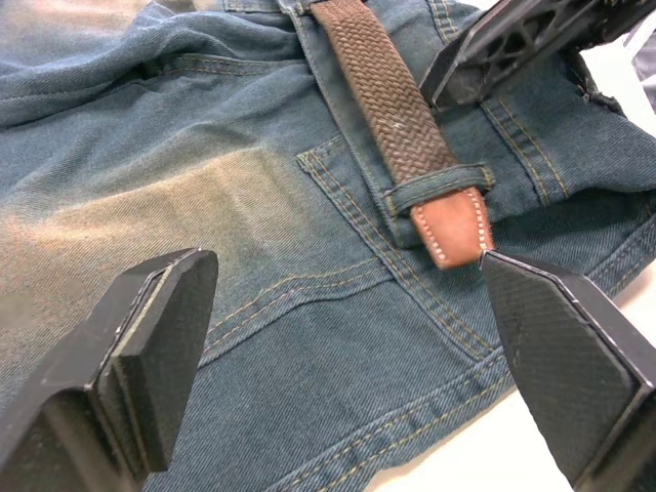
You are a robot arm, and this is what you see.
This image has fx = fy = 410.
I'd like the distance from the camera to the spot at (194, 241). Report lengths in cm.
Maybe 16.1 centimetres.
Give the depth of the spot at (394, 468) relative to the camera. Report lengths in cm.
The spot at (394, 468) sits about 13.1 centimetres away.
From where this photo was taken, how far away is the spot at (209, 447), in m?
It's roughly 0.126 metres from the lens.
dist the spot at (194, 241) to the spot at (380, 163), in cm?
About 8.4 centimetres, straight-line.
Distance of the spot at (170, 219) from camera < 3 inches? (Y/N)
N
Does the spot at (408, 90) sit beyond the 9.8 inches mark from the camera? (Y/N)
N
